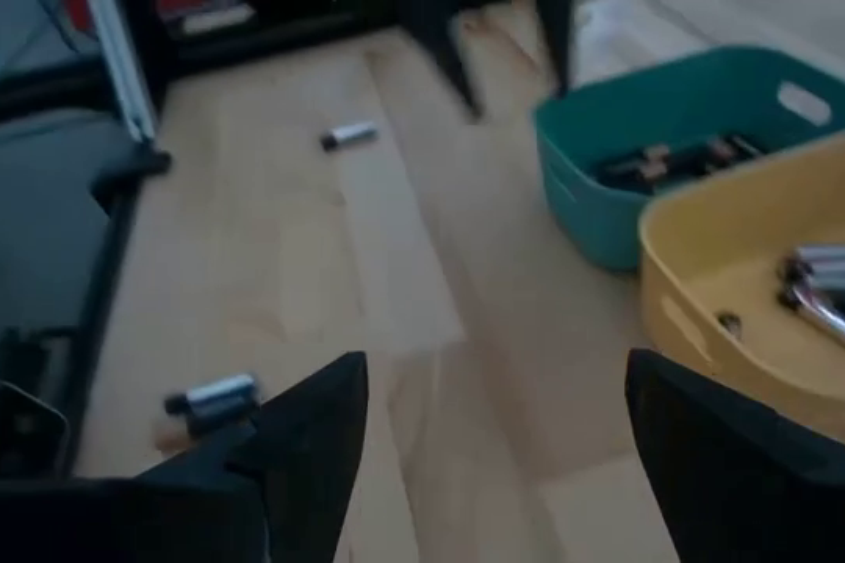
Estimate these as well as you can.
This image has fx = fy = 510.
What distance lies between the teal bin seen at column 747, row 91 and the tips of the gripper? 29.1 cm
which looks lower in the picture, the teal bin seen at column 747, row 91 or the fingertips the fingertips
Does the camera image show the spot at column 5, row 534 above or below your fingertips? below
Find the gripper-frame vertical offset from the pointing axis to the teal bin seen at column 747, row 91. up: 5.7 cm
